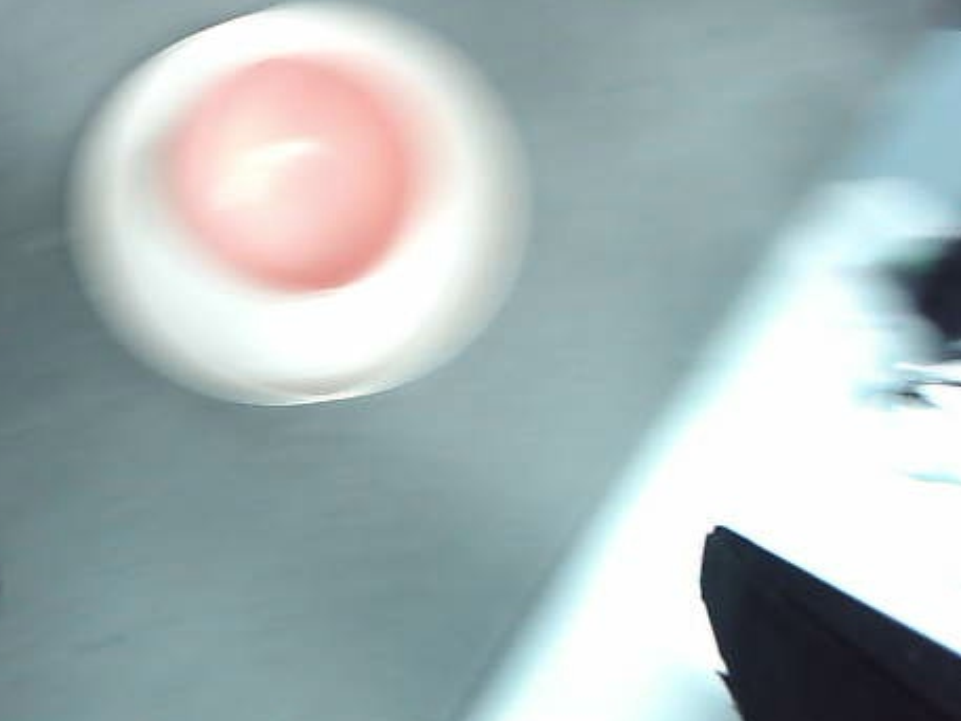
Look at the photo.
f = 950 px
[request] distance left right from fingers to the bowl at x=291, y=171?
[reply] 32 mm left
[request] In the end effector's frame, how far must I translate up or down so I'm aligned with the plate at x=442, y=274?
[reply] 70 mm down
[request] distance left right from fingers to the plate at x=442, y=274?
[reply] 44 mm right
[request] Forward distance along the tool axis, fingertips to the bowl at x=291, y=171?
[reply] 375 mm
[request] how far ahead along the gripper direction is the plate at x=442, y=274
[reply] 350 mm
